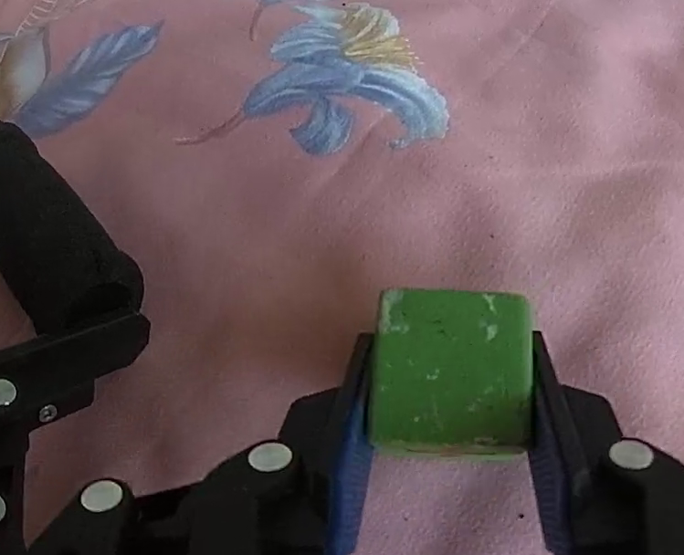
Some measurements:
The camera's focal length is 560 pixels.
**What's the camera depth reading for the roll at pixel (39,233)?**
about 13.5 cm

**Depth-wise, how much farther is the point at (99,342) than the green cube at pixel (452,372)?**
about 3.2 cm

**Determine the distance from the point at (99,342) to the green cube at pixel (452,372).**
about 8.6 cm

